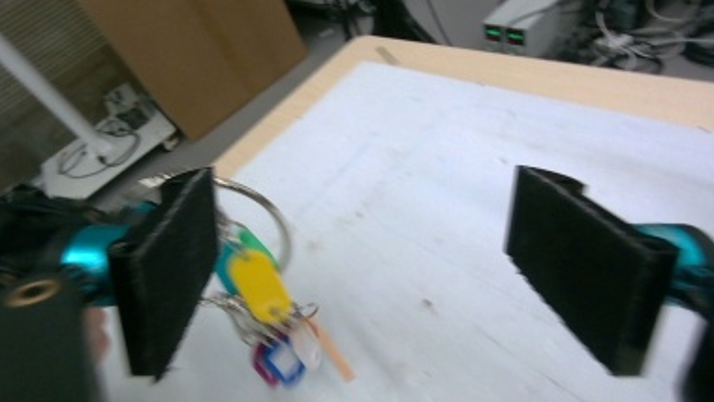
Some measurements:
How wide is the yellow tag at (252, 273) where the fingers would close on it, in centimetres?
Approx. 2.1 centimetres

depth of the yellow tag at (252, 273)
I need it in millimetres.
Approx. 208 millimetres

